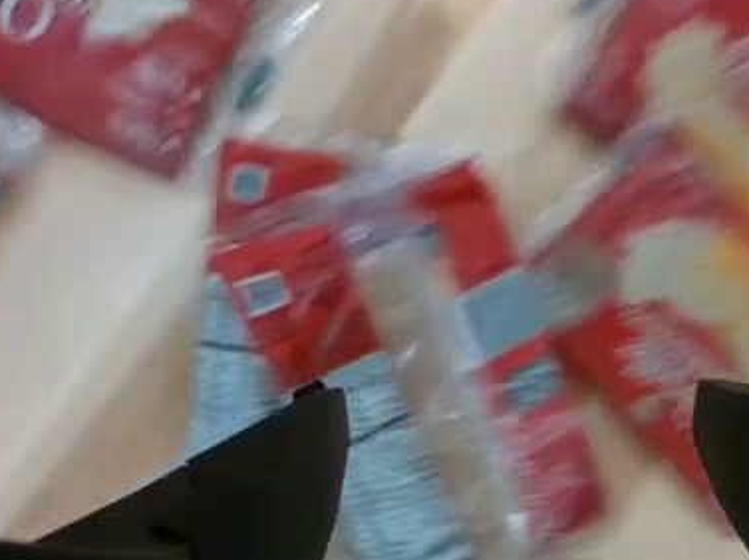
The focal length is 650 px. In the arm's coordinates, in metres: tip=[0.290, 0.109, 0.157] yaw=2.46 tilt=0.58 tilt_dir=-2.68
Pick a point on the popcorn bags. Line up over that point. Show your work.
Popcorn bags: at (398, 364)
Going straight down, the gripper lands at: (389, 414)
Offset right in the picture ~ 0.003 m
Offset up in the picture ~ 0.020 m
Picture right, in the arm's axes = (cos(yaw), sin(yaw)) = (cos(2.46), sin(2.46)) = (-0.777, 0.630)
Picture up, in the arm's axes = (-sin(yaw), cos(yaw)) = (-0.630, -0.777)
Move = offset right * picture right + offset up * picture up = 0.003 * (-0.777, 0.630) + 0.020 * (-0.630, -0.777) = (-0.015, -0.014) m
Goal = tip + move = (0.290, 0.109) + (-0.015, -0.014) = (0.275, 0.095) m
Distance to move = sqrt((-0.015)**2 + (-0.014)**2) = 0.021 m
Lined up already (within 0.02 m)? 0.021 >= 0.02, so no
